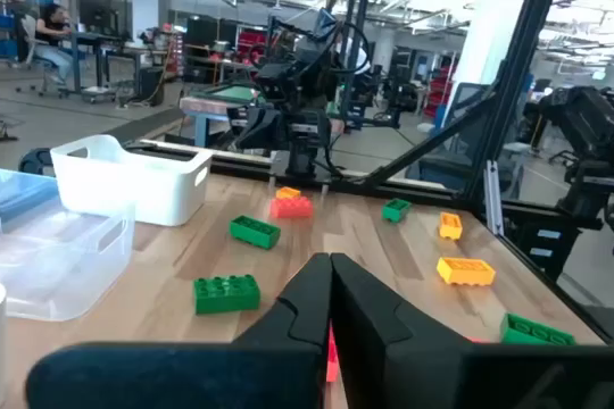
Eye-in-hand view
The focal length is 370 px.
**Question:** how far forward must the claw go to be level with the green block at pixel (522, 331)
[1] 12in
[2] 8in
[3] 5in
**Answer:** 2

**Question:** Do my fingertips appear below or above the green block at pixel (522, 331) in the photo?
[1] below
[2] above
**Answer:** 2

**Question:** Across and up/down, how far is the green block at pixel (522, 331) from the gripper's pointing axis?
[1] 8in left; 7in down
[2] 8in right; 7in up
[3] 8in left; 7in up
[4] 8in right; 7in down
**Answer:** 4

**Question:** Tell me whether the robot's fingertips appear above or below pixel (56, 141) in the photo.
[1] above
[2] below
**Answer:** 2

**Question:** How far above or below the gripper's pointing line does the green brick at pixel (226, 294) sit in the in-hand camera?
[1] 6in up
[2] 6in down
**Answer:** 2

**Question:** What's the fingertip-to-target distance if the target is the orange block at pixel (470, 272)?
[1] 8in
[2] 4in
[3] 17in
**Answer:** 3

